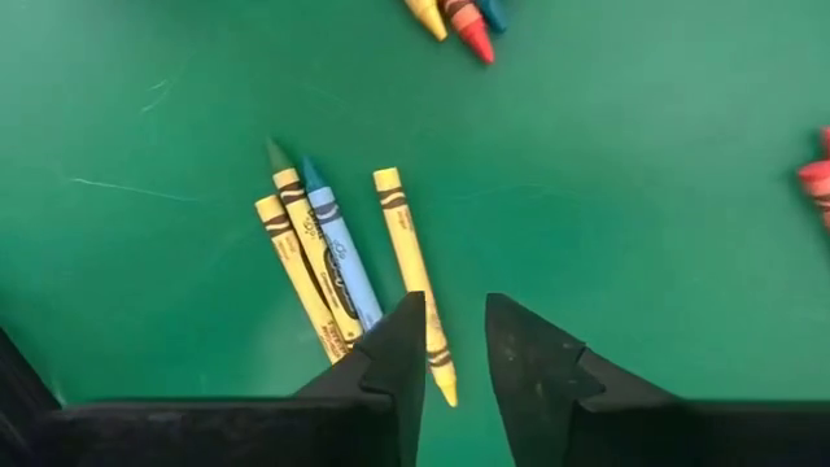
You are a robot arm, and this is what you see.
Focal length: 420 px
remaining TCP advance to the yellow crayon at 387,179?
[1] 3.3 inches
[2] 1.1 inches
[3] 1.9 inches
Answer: 3
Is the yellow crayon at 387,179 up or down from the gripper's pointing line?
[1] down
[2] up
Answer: 2
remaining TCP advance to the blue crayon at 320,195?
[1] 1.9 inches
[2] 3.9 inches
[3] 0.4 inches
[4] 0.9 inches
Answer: 1
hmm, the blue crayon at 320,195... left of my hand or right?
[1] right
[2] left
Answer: 2
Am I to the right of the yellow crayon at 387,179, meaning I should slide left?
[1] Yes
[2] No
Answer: 1
